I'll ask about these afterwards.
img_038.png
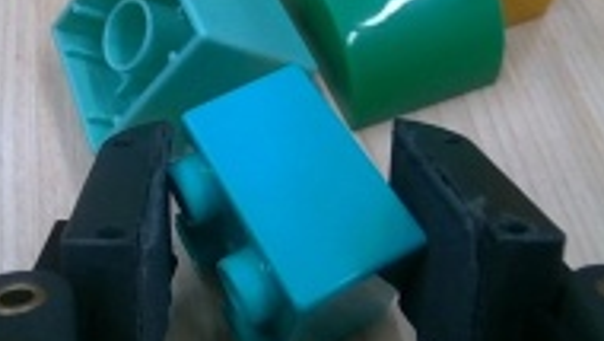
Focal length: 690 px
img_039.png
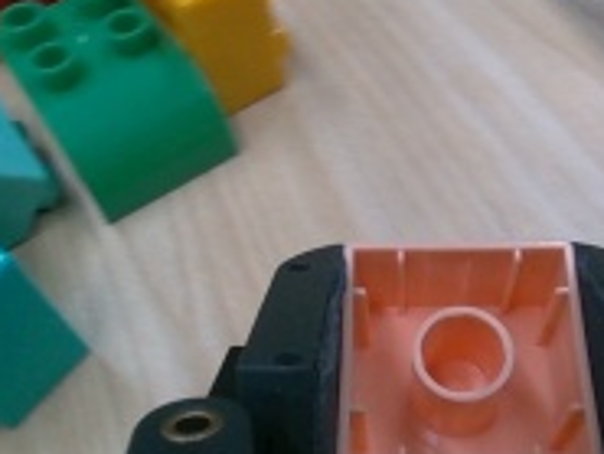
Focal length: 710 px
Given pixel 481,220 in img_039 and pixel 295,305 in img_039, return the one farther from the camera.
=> pixel 481,220 in img_039
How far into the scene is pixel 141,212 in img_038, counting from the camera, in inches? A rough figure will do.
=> 3 in
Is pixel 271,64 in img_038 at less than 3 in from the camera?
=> no
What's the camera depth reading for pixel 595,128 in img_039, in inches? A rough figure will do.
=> 6 in
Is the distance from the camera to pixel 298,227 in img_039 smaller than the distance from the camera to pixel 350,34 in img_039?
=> yes
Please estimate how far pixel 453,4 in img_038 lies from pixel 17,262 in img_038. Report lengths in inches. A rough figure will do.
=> 4 in
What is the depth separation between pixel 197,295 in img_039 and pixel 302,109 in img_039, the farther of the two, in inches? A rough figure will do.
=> 1 in
